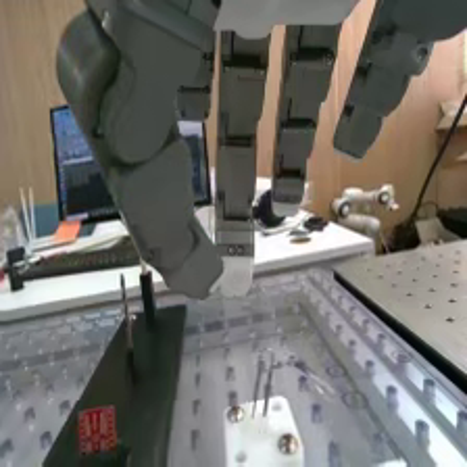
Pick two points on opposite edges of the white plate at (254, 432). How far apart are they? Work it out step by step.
Physical size ≈ 3.9 cm
Opposite edges: (226, 434), (297, 431)
Size in pixels = √((297 − 226)² + (434 − 431)²) = 71 px
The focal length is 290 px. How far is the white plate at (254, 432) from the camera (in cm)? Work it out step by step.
Distance from the camera = focal length × physical size / size in pixels = 290 × 3.9 / 71 = 15.9 cm
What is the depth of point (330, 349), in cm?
22.6
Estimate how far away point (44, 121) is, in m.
2.52
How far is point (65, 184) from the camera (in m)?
0.99
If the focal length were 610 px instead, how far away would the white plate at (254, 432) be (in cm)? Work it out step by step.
Distance from the camera = focal length × physical size / size in pixels = 610 × 3.9 / 71 = 33.5 cm
